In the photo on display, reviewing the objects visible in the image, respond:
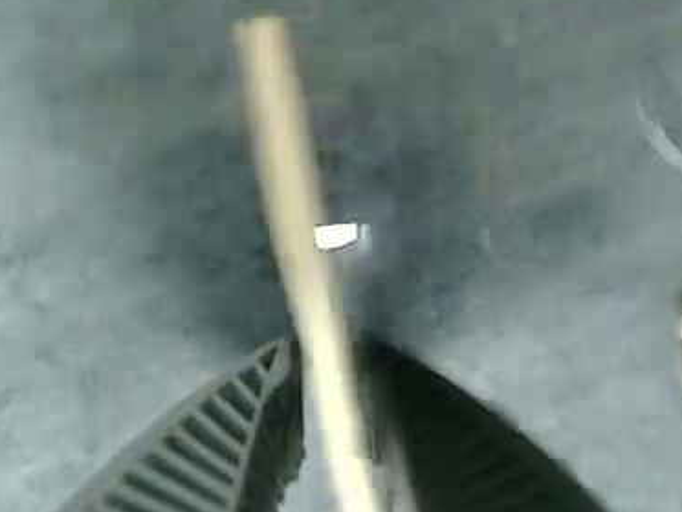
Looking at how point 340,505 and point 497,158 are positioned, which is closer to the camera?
point 497,158

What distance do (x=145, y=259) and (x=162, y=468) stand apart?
24 mm

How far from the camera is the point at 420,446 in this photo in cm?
10.0

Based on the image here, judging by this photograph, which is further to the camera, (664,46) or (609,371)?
(609,371)

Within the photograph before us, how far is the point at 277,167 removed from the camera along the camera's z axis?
91mm

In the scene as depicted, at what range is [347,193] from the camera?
0.09m

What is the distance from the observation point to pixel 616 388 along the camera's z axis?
10.9 centimetres

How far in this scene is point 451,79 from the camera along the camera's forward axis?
88 mm

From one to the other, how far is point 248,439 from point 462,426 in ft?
0.09

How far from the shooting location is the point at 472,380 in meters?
0.11

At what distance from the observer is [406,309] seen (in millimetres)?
102

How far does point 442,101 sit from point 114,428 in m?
0.06

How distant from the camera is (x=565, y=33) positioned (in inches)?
3.37

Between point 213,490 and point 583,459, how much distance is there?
53 millimetres

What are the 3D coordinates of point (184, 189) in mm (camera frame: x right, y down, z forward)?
(-17, -7, 92)

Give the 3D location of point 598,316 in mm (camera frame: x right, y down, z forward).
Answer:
(32, 8, 104)

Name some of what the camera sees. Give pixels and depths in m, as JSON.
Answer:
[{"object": "chopstick", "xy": [286, 169], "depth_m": 0.092}]
